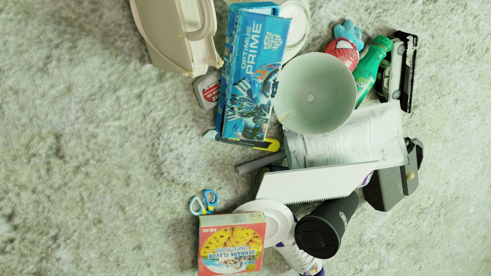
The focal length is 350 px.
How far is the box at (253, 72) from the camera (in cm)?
61.5
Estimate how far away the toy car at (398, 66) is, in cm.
86.3
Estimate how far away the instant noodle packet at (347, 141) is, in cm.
77.6
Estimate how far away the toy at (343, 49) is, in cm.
76.2
